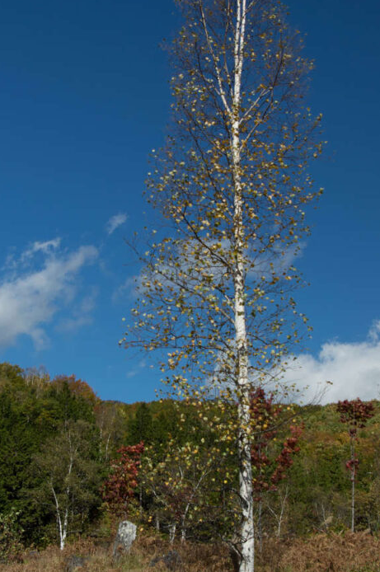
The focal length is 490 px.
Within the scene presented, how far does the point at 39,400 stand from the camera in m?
69.0

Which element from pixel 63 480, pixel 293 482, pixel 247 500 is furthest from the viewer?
pixel 293 482

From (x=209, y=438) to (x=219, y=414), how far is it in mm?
1917

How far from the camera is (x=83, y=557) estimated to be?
13736 mm

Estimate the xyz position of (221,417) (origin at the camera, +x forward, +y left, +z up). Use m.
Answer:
(8.35, -0.54, -2.30)

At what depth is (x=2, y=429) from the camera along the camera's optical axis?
176ft

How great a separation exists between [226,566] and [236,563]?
33.1 inches

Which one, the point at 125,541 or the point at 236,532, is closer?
the point at 236,532

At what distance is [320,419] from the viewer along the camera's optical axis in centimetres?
7615

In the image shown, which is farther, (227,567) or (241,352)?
(227,567)

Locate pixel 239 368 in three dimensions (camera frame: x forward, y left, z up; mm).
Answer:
(8696, -880, -1505)

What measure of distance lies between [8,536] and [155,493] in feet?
130

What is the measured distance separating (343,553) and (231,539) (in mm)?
3684

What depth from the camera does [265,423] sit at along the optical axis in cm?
804

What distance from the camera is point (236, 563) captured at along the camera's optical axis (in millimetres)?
10326

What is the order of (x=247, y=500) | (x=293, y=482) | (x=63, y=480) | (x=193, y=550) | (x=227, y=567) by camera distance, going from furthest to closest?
1. (x=293, y=482)
2. (x=63, y=480)
3. (x=193, y=550)
4. (x=227, y=567)
5. (x=247, y=500)

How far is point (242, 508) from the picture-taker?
8202 mm

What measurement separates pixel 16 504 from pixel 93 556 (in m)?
38.1

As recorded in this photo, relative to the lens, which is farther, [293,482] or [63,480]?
[293,482]

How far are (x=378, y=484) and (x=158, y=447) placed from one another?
34.4 meters

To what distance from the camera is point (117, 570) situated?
12.4 meters

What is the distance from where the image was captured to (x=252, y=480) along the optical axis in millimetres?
8372

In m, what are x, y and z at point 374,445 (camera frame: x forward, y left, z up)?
(54.54, -20.68, -18.03)
